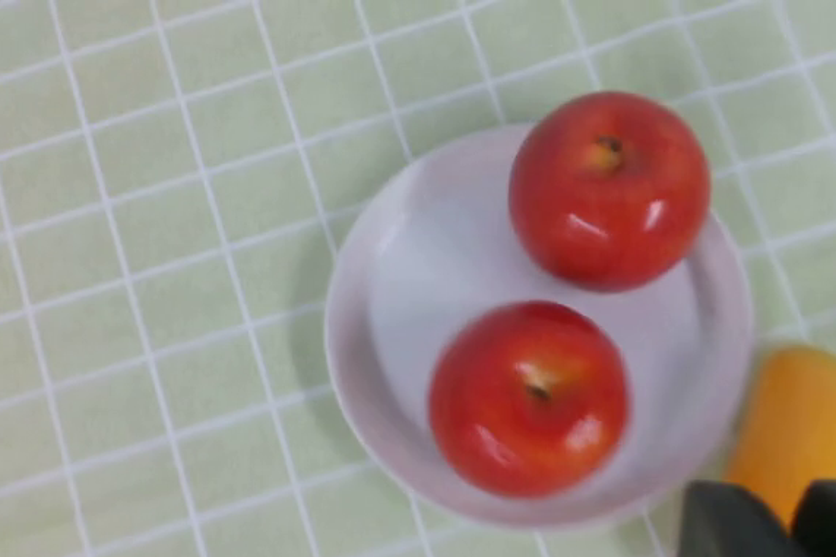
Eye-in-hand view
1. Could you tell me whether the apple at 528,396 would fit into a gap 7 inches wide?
Yes.
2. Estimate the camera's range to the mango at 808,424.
The mango at 808,424 sits about 33.9 centimetres away.
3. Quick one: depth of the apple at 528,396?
That's 33.1 centimetres.
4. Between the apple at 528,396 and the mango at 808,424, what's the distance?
About 10.9 centimetres, straight-line.
